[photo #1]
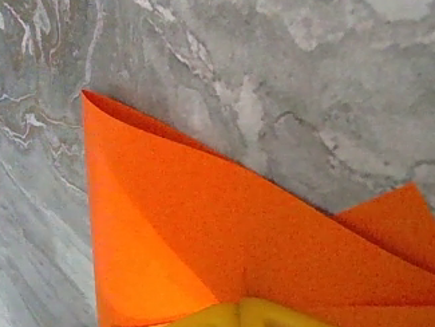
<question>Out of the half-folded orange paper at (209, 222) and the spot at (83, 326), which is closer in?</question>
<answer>half-folded orange paper at (209, 222)</answer>
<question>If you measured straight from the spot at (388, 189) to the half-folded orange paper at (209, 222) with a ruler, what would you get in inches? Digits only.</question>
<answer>1.4</answer>
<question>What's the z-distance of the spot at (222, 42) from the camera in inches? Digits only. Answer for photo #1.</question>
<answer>3.2</answer>
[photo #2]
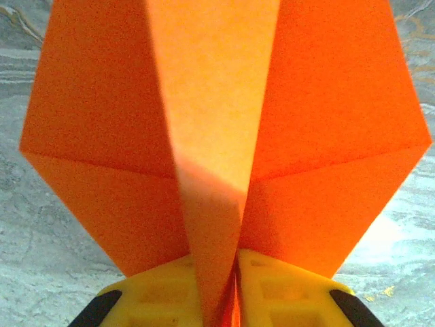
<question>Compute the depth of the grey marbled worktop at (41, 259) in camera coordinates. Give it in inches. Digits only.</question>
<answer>3.8</answer>
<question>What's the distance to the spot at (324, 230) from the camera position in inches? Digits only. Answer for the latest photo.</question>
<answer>3.0</answer>
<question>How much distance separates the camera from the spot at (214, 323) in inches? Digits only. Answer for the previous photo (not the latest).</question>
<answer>3.3</answer>
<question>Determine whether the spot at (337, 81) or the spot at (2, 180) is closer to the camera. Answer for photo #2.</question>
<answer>spot at (337, 81)</answer>
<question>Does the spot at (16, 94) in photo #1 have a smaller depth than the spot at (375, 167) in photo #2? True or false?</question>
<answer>false</answer>
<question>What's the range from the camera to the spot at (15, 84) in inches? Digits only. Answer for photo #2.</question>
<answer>3.2</answer>
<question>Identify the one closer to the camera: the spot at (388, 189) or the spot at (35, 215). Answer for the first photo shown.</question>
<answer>spot at (388, 189)</answer>
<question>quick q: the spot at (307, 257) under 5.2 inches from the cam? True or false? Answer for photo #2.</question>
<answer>true</answer>
